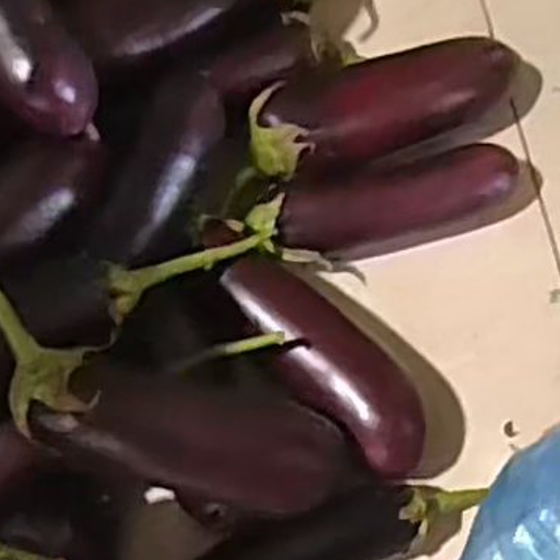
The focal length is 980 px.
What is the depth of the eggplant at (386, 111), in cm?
64.1
